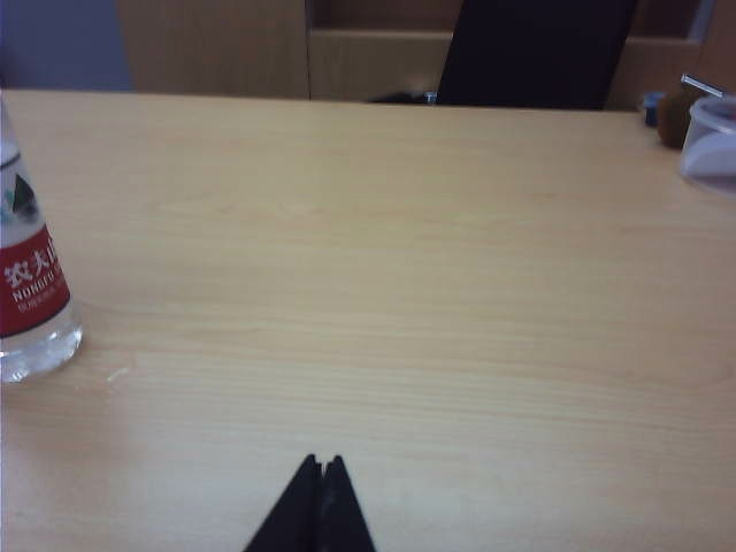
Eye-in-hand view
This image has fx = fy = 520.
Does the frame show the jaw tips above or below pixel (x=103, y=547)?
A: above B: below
A: above
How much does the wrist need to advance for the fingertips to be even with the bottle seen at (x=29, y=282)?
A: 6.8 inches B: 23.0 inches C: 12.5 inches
A: 6.8 inches
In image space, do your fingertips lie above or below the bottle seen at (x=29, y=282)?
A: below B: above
A: below
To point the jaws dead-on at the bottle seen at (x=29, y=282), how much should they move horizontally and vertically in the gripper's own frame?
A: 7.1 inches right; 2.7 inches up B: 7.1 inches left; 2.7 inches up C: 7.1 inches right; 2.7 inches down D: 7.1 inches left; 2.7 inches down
D: 7.1 inches left; 2.7 inches down
